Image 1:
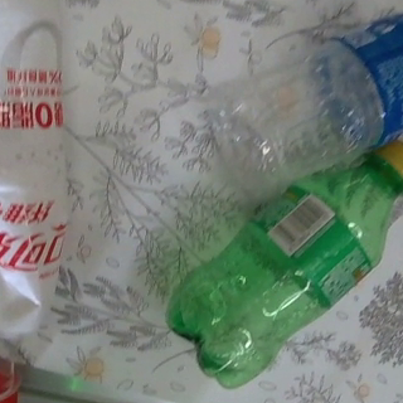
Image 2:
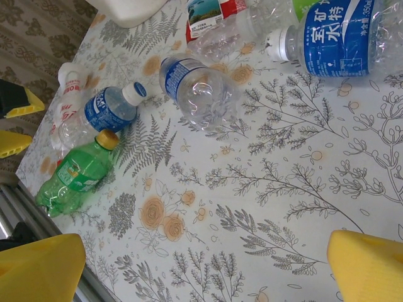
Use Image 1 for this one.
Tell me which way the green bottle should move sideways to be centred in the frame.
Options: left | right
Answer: left
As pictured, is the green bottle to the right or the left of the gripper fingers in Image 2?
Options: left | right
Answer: left
